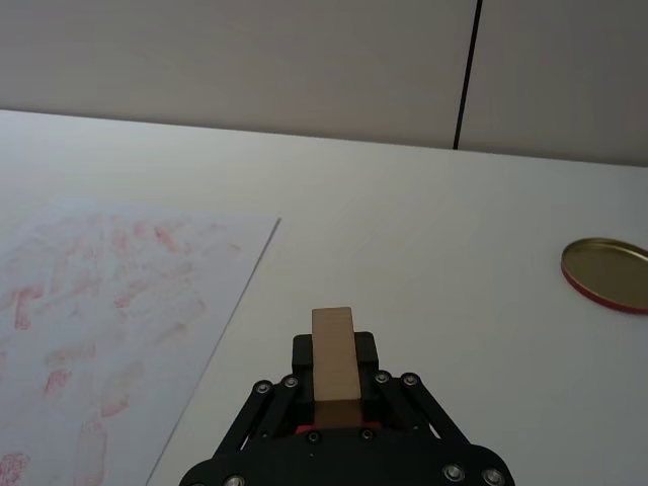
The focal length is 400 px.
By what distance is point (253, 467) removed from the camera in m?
0.101

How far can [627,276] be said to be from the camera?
25.4 centimetres

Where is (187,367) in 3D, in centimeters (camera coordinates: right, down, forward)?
(-7.5, 6.8, 22.0)

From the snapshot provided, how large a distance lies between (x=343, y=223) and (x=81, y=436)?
21.4cm

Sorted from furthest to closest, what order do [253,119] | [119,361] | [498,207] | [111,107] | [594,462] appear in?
[111,107], [253,119], [498,207], [119,361], [594,462]

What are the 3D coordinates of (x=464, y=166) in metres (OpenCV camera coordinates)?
(0.133, -0.072, 0.374)

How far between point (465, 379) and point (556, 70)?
0.940 ft

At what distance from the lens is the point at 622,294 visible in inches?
9.60

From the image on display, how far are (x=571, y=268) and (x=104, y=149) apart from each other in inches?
17.91

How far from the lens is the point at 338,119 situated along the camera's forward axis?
1.393ft

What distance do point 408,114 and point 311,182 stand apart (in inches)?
5.00

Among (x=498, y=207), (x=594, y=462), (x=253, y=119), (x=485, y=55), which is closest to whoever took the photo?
(x=594, y=462)

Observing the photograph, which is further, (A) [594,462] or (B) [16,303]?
(B) [16,303]

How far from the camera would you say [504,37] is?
1.103ft

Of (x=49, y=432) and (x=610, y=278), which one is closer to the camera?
(x=49, y=432)

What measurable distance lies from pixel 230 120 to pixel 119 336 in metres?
0.300

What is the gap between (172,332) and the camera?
0.238 metres

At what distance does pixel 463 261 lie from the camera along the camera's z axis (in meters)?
0.278

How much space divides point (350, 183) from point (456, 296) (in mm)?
151

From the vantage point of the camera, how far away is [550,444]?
18.0 centimetres

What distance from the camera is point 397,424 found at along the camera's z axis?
0.131 m

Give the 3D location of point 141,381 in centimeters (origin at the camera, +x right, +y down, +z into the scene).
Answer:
(-9.8, 7.4, 21.3)

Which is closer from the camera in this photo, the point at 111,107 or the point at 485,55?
the point at 485,55
